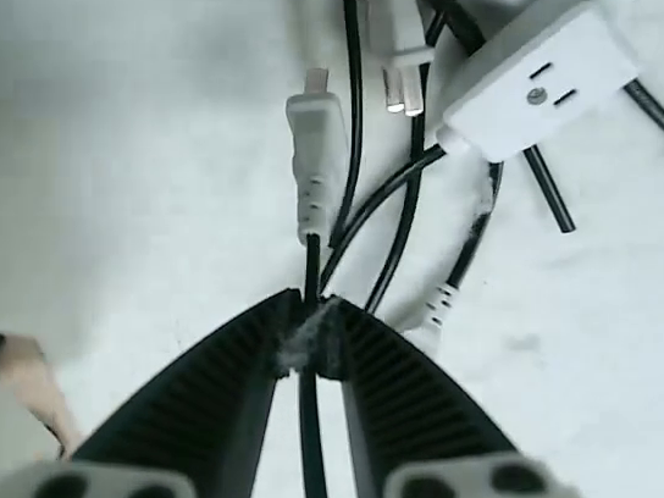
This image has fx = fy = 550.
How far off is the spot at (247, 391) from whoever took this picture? ~99 millimeters
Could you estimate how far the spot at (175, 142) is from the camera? ~172 millimeters
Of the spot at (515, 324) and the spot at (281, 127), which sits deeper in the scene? The spot at (515, 324)
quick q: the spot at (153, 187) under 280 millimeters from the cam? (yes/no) Yes
